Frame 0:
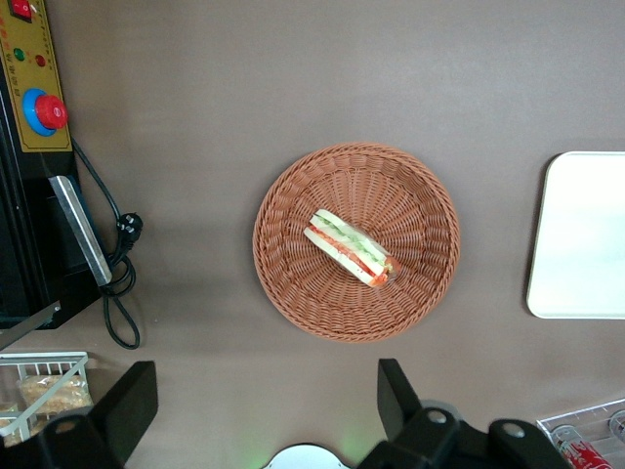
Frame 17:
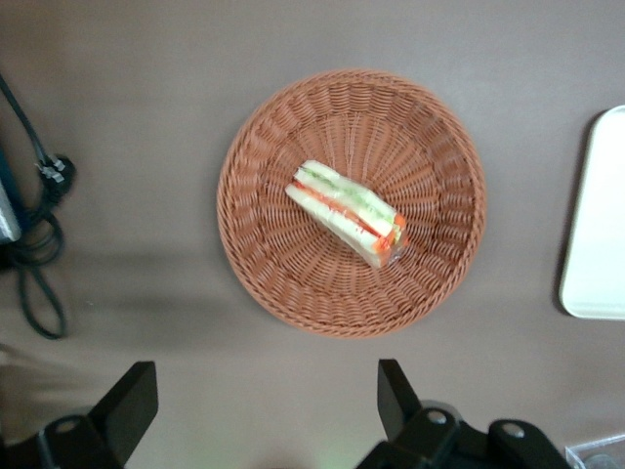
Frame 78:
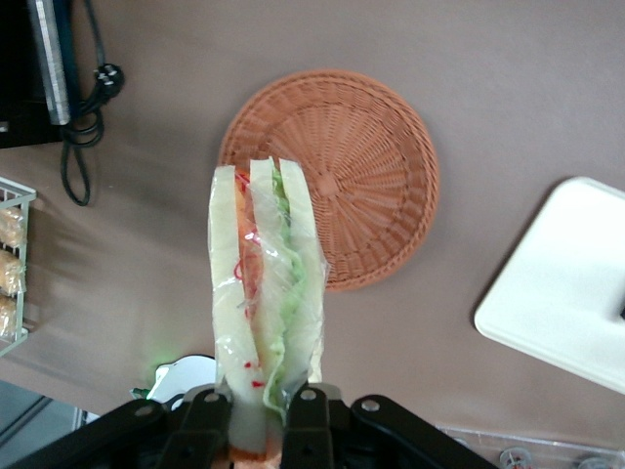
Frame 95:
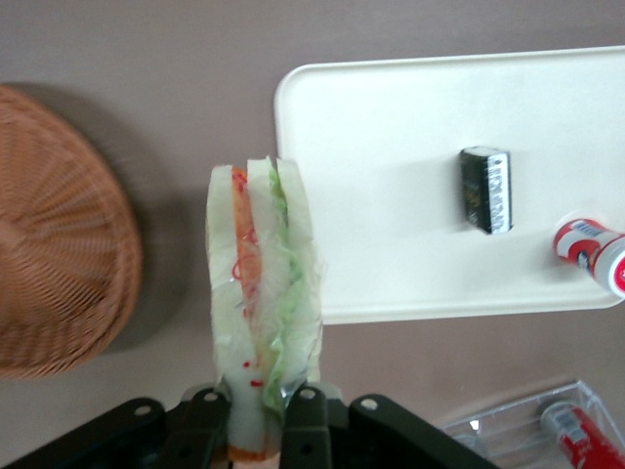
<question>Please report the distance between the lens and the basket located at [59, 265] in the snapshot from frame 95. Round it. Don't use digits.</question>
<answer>thirty-nine centimetres</answer>
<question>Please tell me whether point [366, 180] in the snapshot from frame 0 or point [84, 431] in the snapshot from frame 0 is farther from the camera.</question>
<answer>point [366, 180] in the snapshot from frame 0</answer>
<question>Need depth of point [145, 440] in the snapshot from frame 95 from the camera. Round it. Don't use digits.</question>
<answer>ten centimetres</answer>
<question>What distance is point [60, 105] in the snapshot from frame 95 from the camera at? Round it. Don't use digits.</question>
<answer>thirty-six centimetres</answer>
